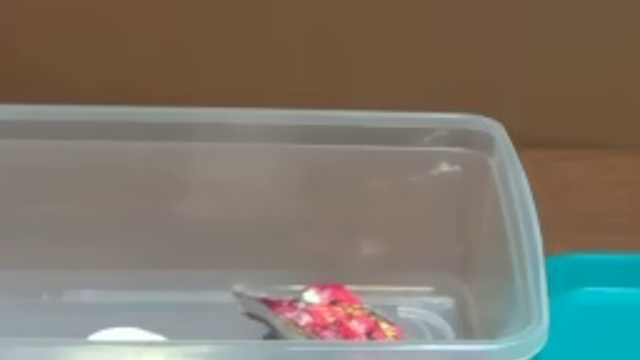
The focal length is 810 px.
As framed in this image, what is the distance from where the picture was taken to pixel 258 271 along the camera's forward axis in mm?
430

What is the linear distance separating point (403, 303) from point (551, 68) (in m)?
0.251

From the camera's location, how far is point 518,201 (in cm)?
29.5

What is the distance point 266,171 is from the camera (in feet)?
1.316

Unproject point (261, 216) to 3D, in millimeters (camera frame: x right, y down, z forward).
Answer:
(-28, 19, 414)

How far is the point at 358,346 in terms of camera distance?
22.5 centimetres

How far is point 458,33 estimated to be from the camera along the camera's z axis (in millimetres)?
575

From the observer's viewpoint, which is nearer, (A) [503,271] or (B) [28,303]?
(A) [503,271]

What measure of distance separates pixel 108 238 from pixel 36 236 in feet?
0.117

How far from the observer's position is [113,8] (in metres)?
0.602

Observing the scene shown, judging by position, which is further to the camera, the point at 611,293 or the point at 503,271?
the point at 611,293

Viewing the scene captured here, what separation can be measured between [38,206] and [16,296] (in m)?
0.053

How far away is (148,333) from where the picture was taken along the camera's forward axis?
0.404 meters

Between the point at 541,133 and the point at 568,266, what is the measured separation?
200mm

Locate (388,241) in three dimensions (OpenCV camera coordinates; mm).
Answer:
(36, 31, 411)

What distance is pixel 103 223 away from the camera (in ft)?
1.397

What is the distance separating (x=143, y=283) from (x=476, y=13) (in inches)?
11.48

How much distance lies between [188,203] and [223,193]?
0.061 ft

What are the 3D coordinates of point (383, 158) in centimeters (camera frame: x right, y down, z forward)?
(3.1, -1.0, 38.9)

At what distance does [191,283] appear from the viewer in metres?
0.436
